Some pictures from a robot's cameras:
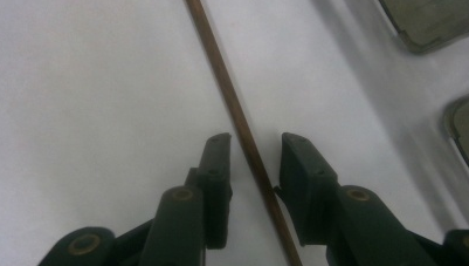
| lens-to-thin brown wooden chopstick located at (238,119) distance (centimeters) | 11.4 |
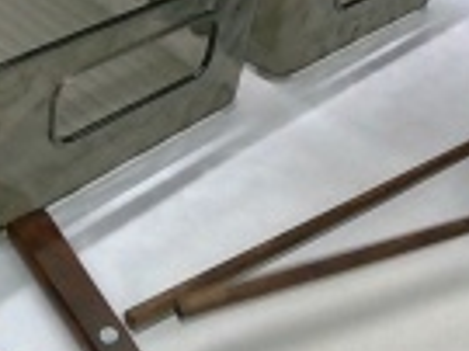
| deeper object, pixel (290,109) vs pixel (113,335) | pixel (290,109) |
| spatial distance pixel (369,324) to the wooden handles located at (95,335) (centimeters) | 9.9 |
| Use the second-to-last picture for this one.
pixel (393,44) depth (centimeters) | 11.3 |
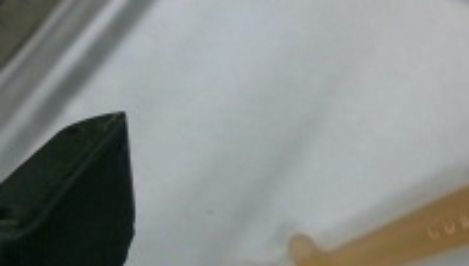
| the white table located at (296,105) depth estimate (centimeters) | 18.2 |
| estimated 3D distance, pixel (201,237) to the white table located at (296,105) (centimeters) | 5.5 |
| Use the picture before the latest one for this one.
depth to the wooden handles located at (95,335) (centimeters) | 23.9 |
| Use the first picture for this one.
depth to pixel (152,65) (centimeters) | 11.5 |
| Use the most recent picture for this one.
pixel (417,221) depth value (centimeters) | 17.0 |
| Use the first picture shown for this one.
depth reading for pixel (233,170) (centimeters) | 11.5 |
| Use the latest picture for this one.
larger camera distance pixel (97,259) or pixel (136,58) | pixel (136,58) |
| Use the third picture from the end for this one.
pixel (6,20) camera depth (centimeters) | 11.5 |
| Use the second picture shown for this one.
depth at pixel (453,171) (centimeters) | 35.0 |
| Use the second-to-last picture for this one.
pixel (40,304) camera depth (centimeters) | 25.5 |
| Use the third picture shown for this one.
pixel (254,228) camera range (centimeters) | 17.8 |
